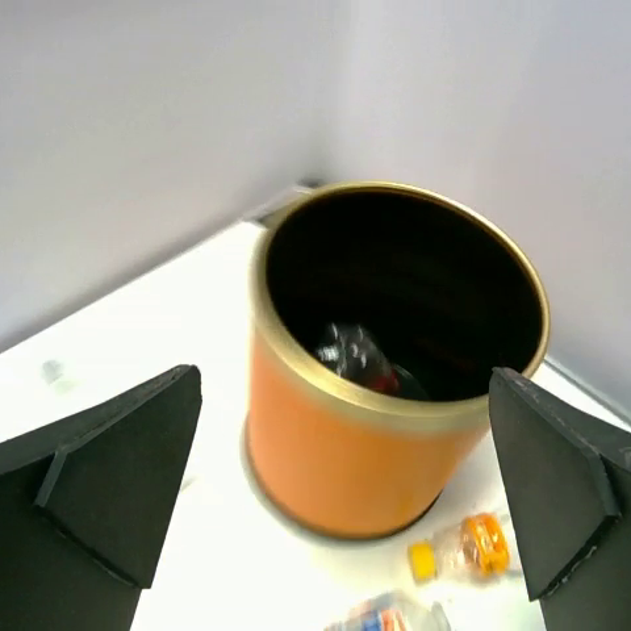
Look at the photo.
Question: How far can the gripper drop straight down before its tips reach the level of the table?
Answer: about 41 centimeters

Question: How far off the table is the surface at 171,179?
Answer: about 11 centimeters

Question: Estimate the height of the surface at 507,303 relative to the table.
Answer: about 22 centimeters

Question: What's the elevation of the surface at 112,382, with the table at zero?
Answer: about 0 centimeters

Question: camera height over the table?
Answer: about 53 centimeters

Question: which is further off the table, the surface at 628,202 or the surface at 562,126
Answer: the surface at 562,126

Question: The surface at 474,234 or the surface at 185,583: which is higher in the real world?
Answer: the surface at 474,234

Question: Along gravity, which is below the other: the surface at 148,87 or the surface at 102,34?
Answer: the surface at 148,87

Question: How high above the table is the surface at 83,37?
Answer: about 29 centimeters

